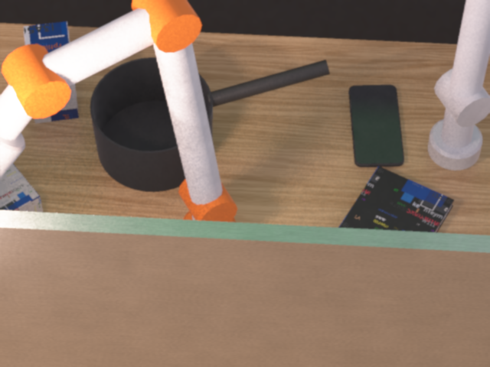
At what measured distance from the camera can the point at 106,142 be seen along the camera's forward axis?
6.749 feet

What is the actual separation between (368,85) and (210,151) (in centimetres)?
42.0

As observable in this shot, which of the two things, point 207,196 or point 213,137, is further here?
point 213,137

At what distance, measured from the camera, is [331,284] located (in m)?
1.510

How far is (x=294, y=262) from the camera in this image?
1482 mm

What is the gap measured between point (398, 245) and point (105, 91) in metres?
0.785

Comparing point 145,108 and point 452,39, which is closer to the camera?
point 145,108

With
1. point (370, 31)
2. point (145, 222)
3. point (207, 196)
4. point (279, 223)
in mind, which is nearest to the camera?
point (145, 222)

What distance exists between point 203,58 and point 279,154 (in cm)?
21.3

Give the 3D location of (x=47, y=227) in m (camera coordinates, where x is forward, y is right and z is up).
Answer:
(1.464, -0.192, -0.043)

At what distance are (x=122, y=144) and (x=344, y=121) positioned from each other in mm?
323

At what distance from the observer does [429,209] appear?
6.807 ft

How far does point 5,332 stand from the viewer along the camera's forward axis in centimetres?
163.3

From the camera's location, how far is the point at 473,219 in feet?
6.835

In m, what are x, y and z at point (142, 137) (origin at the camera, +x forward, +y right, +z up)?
(2.164, -0.147, 0.067)

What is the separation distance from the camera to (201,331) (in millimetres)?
1604

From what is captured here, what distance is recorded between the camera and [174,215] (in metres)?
2.088
